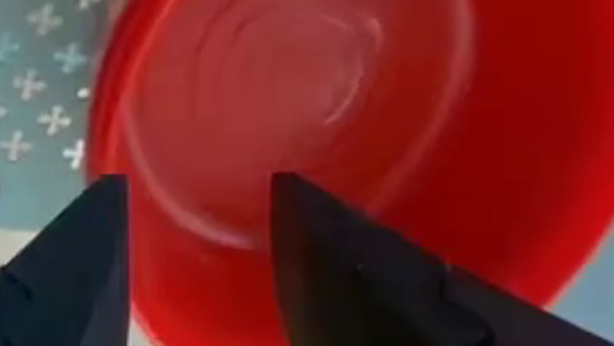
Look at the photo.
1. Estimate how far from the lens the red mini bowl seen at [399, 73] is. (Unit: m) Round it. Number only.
0.20
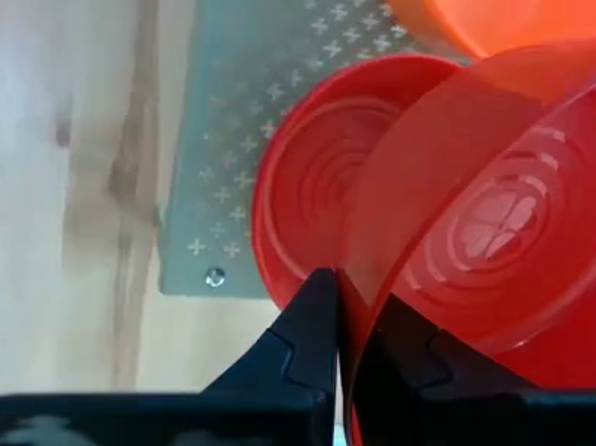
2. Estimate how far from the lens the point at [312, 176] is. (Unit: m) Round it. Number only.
0.21
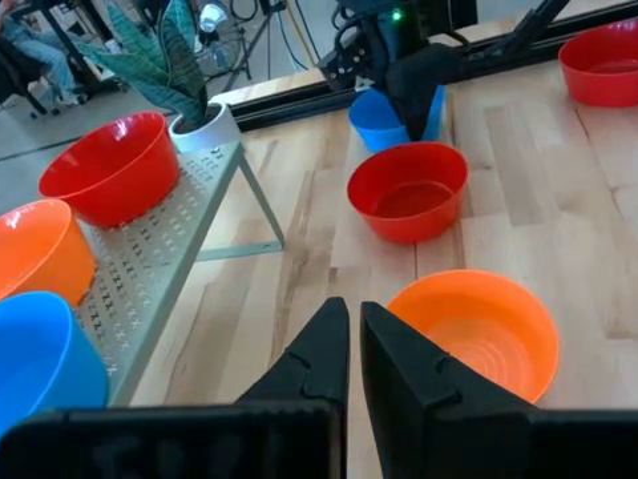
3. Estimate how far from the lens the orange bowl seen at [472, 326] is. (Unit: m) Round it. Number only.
0.34
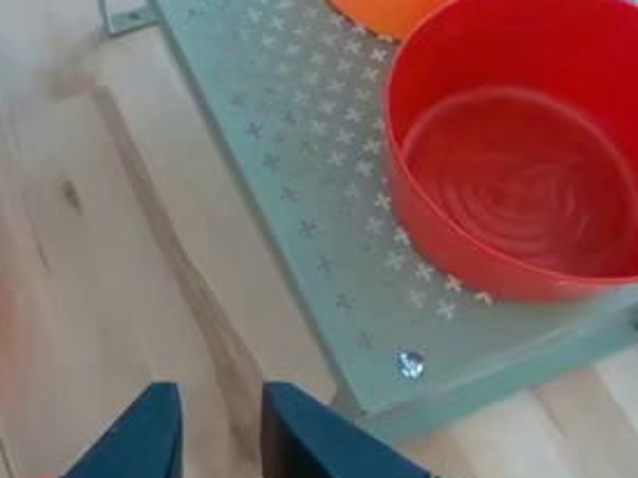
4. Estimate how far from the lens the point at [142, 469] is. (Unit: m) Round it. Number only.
0.07
